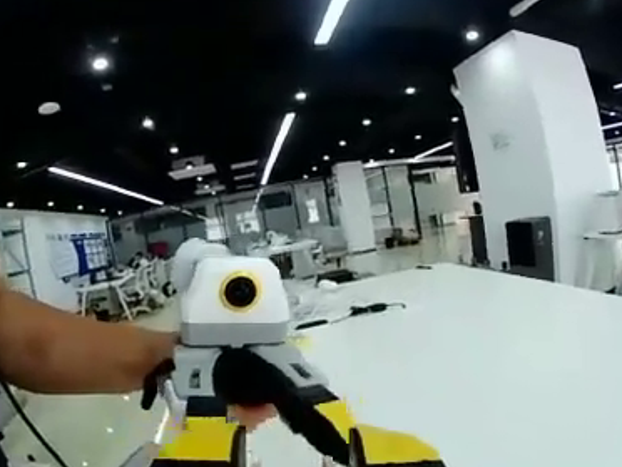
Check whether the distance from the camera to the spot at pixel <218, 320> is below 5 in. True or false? False.
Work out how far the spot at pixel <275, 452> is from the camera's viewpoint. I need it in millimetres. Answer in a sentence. The estimated depth of the spot at pixel <275, 452> from the camera is 512 mm.
